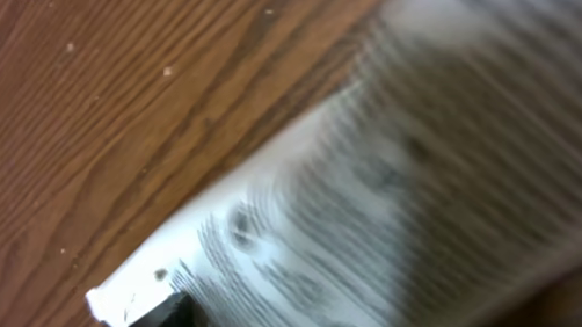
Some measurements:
Out of the spot at <41, 258> and the spot at <565, 321>, which is closer in? Reply in plain English.
It looks like the spot at <565, 321> is nearer.
Out of the spot at <108, 201> and the spot at <548, 284>, which is closer in? Reply in plain English.
It looks like the spot at <548, 284> is nearer.
Looking at this photo, what's the depth of the spot at <535, 110>? Reply in plain English.
It's about 8.1 cm away.
